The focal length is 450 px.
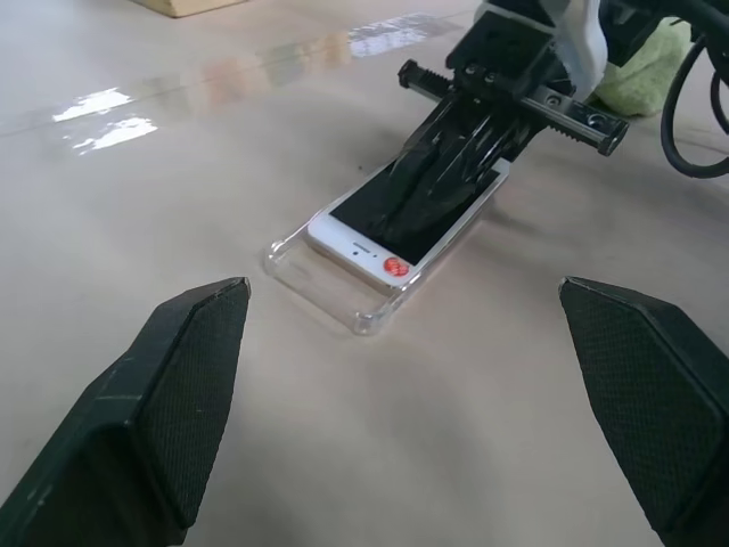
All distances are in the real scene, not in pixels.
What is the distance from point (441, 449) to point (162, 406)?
0.317ft

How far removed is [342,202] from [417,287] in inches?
2.16

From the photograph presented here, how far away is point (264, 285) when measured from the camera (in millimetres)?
183

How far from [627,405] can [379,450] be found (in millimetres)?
77

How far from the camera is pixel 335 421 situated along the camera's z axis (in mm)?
141

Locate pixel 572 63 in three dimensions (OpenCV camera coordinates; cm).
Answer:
(9.0, -9.3, 19.4)

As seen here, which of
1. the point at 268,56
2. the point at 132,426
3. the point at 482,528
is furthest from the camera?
the point at 268,56

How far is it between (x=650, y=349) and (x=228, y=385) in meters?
0.074

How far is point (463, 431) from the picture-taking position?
5.55 inches

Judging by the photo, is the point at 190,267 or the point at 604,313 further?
the point at 190,267

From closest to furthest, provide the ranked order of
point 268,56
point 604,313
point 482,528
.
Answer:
point 604,313 → point 482,528 → point 268,56

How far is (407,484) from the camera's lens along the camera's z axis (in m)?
0.127

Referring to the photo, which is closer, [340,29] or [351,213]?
[351,213]

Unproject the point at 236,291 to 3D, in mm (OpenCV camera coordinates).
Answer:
(-27, 3, 94)

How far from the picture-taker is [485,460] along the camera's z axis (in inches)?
5.23

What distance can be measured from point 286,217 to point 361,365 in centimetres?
8.5

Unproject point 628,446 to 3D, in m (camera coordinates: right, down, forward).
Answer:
(0.044, 0.029, 0.075)

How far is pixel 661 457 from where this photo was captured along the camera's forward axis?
6.7 cm

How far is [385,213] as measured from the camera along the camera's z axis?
205 mm

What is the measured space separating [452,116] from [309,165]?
78 mm

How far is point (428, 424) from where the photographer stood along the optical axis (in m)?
0.142

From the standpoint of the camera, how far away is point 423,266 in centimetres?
19.0

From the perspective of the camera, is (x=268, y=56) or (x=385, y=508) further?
(x=268, y=56)
